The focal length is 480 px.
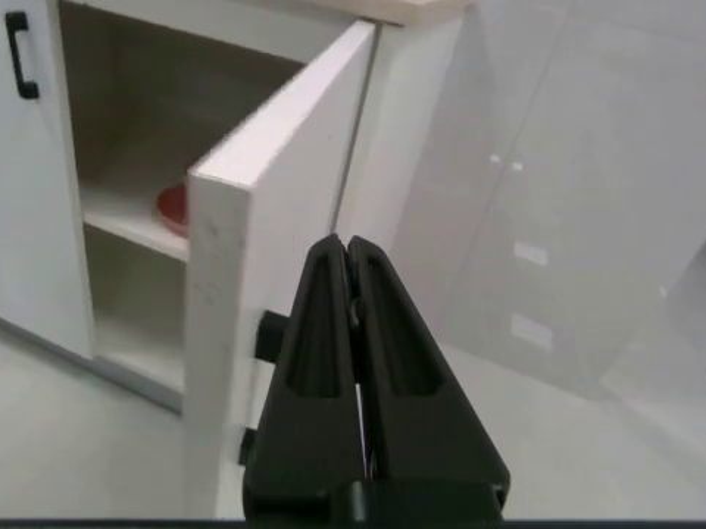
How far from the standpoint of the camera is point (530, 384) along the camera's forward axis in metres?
1.187

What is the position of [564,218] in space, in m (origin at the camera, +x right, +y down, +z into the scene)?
(0.449, -0.099, 1.063)

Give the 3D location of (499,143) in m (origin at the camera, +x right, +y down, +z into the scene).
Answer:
(0.302, -0.254, 1.025)

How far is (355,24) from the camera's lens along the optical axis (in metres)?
0.429

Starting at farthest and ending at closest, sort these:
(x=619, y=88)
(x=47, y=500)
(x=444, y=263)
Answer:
(x=444, y=263), (x=619, y=88), (x=47, y=500)

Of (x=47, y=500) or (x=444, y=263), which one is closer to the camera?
(x=47, y=500)

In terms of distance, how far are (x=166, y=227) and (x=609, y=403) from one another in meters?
1.088

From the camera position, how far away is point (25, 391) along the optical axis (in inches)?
33.40

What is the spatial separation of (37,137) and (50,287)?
29.5 centimetres

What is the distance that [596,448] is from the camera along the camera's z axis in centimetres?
107.8

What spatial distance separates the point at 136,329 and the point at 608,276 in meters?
1.000

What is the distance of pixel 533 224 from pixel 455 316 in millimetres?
316

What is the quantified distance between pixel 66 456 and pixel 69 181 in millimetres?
469

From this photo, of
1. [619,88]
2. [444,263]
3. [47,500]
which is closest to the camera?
[47,500]

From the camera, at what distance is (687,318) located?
149.4 cm

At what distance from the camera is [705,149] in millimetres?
924

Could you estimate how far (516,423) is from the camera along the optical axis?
1091 mm

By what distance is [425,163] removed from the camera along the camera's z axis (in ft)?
3.588

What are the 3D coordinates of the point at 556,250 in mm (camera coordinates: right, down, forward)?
(450, -31, 1104)

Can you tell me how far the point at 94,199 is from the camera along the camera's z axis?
0.723m

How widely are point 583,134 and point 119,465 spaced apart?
1.056m

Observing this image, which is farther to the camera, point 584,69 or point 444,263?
point 444,263

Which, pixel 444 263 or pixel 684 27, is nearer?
pixel 684 27
